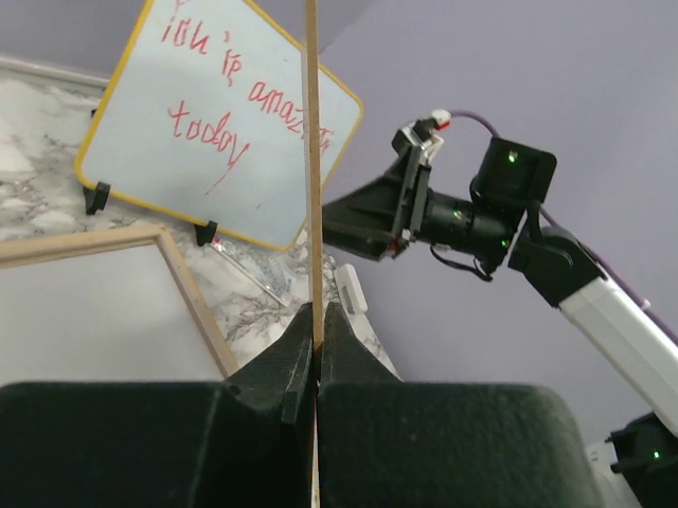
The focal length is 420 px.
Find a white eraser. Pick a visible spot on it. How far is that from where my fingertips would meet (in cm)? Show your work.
Where the fingertips would meet: pixel (323, 311), depth ≈ 14.9 cm
White eraser: pixel (352, 295), depth ≈ 80.3 cm
Forward = object depth - fingertip depth = 80.3 - 14.9 = 65.4 cm
Right of the fingertips ≈ 2.5 cm
Down from the fingertips ≈ 5.2 cm
Total distance = sqrt(forward^2 + right^2 + down^2) = sqrt(65.4^2 + 2.5^2 + 5.2^2) = 65.7 cm
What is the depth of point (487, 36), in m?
0.704
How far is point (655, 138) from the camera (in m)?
0.623
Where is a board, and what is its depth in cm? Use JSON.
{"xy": [194, 140], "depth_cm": 52.0}
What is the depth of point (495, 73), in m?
0.710
